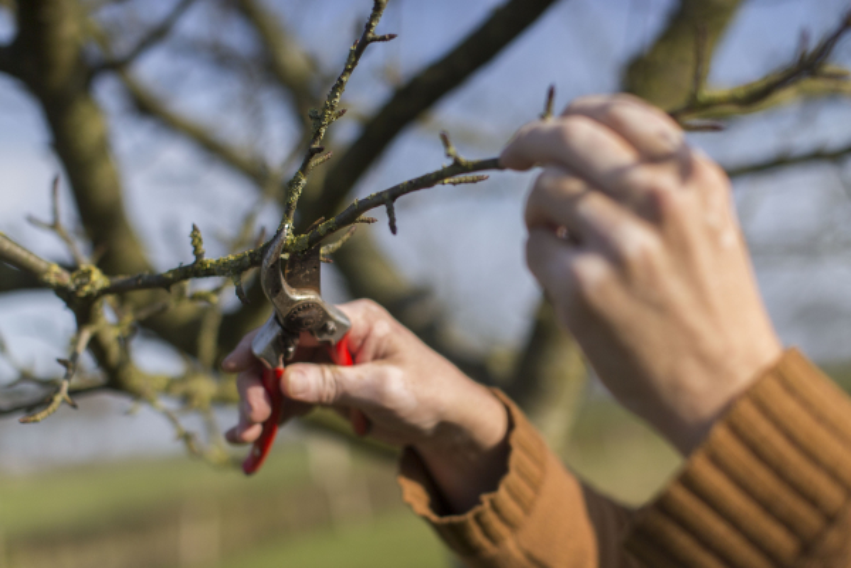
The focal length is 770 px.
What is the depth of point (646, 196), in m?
0.337
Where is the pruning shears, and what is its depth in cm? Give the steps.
Position in the image: (288, 330)
Edges: (257, 469), (288, 225)
Apparent size = √((288 − 257)² + (469 − 225)²) = 246 px
Real size ≈ 15.0 cm
Distance from the camera = focal length × real size ÷ apparent size = 770 × 15.0 ÷ 246 = 47.0 cm
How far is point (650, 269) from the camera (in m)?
0.340
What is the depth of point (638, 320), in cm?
34.3
